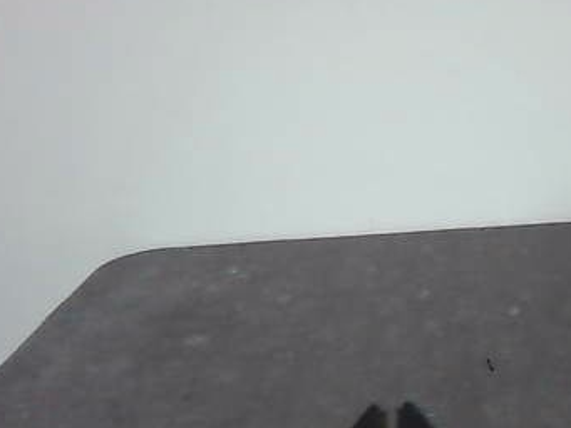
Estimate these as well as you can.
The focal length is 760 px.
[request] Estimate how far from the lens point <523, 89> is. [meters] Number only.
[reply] 0.689
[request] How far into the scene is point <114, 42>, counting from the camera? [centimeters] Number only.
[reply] 72.2
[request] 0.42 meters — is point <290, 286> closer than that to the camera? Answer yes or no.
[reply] No
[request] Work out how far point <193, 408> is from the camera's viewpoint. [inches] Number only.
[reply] 18.9
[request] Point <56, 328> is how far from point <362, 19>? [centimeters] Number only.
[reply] 37.0
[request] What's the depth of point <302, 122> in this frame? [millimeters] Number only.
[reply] 723
